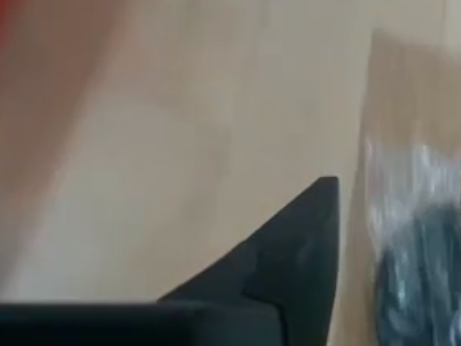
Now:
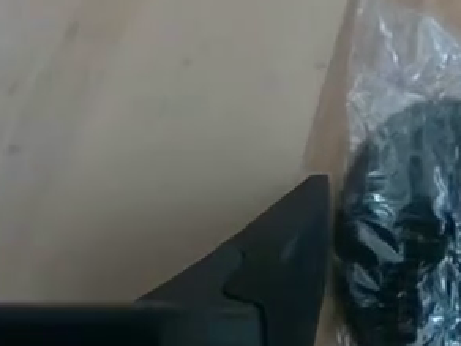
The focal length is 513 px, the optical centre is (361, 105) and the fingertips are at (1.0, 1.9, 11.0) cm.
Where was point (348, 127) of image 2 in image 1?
[371, 244]
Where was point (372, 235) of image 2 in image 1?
[400, 319]
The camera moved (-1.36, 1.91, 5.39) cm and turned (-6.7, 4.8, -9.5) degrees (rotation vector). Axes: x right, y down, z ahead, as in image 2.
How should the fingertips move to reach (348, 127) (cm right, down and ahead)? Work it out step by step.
Same point in image 1: (371, 244)
Lens distortion: small
Without the rotation = (371, 244) rotated by (6.7, -4.8, 9.5) degrees = (311, 178)
Shift in y = 178 − 127 = 51 px
Pixels from centre = 178 − 105 = 73 px
Depth = (focal length × move down − pixels from centre × move ahead) / shift = (513 × 1.91 − 73 × 5.39) / 51 = (979.83 − 393.47) / 51 = 586.36 / 51 = 11.5 cm
Right of the camera = (x − centre x) × depth / focal length = (348 − 361) × 11.5 / 513 = -0.3 cm
Down from the camera = (y − centre y) × depth / focal length = (127 − 105) × 11.5 / 513 = 0.5 cm
Offset = (right, down, depth) − fingertips = (-0.3, 0.5, 11.5) − (1.0, 1.9, 11.0) = (-1.3, -1.4, 0.5) cm
Between the fingers? maybe
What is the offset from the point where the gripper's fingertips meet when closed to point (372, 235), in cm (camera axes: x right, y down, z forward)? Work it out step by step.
Same point in image 1: (400, 319)
Lens distortion: small
Without the rotation = (400, 319) rotated by (6.7, -4.8, 9.5) degrees = (327, 252)
Shift in x = 327 − 372 = -45 px
Pixels from centre = 327 − 361 = -34 px
Depth = (focal length × move right − pixels from centre × move ahead) / shift = (513 × (-1.36) − (-34) × 5.39) / (-45) = (-697.68 − (-183.26)) / (-45) = -514.42 / (-45) = 11.4 cm
Right of the camera = (x − centre x) × depth / focal length = (372 − 361) × 11.4 / 513 = 0.2 cm
Down from the camera = (y − centre y) × depth / focal length = (235 − 105) × 11.4 / 513 = 2.9 cm
Offset = (right, down, depth) − fingertips = (0.2, 2.9, 11.4) − (1.0, 1.9, 11.0) = (-0.8, 1.0, 0.4) cm
Between the fingers? maybe
